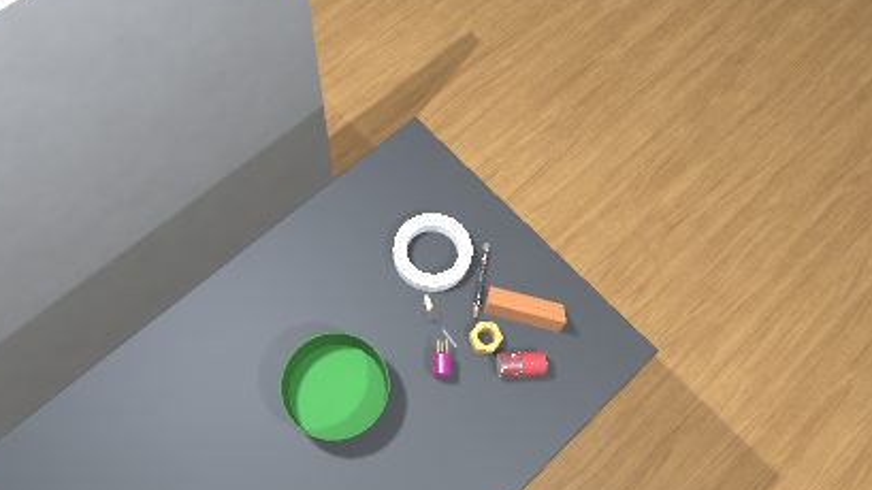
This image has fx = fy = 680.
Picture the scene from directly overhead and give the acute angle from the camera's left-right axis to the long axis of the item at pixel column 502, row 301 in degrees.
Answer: 14°
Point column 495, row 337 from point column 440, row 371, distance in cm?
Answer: 9cm
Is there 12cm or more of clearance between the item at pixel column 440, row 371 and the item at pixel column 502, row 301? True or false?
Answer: false
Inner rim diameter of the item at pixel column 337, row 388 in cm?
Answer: 13cm
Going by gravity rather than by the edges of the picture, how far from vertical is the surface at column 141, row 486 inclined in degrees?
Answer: 90°
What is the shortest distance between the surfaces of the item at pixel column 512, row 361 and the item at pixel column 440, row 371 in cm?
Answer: 6cm
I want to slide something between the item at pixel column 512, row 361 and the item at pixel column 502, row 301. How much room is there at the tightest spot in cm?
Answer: 4cm
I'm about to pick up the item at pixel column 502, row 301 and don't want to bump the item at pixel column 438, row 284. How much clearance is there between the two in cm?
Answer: 4cm
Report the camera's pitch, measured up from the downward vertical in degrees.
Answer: 23°
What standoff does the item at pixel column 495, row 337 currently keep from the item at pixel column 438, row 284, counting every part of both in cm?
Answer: 7cm
